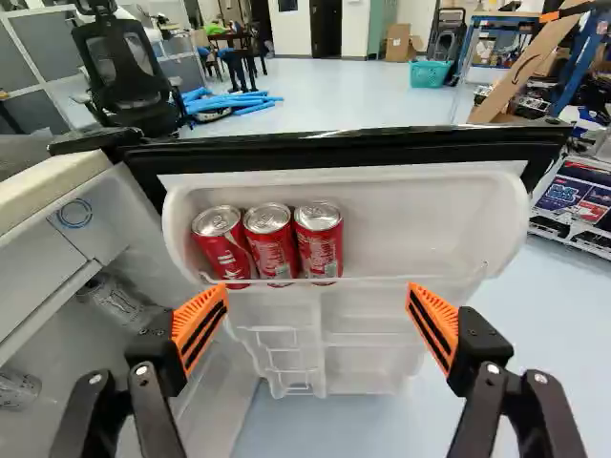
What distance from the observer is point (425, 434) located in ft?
2.060

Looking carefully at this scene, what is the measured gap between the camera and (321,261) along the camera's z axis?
266 millimetres

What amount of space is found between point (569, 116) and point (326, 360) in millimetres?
1428

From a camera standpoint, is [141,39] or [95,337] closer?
[95,337]

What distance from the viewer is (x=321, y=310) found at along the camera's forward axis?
1.156 ft

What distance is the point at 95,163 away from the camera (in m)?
0.234

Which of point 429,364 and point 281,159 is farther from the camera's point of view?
point 429,364

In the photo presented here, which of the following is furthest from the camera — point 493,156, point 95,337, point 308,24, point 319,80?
point 308,24

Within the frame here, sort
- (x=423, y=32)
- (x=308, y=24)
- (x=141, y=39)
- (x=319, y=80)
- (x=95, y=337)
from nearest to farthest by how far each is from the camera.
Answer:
(x=95, y=337) < (x=141, y=39) < (x=319, y=80) < (x=423, y=32) < (x=308, y=24)

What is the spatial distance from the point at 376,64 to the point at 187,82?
4.016 m

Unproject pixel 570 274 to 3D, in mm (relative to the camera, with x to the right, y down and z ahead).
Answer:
(1190, 175, 1031)

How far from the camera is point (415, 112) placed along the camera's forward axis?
2.686 metres

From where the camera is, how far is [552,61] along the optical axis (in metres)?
1.715

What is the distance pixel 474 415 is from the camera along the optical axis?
8.6 centimetres

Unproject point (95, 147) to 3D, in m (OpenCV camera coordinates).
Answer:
(-0.229, -0.094, 0.234)

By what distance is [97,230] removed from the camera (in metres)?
0.319

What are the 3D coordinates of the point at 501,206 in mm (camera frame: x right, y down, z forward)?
(196, -32, 237)

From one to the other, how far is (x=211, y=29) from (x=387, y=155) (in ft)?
19.936

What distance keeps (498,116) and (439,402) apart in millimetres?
2000

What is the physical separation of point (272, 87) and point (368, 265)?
447.9 cm

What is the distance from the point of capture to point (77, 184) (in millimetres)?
223

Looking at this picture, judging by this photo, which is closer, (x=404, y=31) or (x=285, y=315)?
(x=285, y=315)

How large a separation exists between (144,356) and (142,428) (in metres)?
0.032
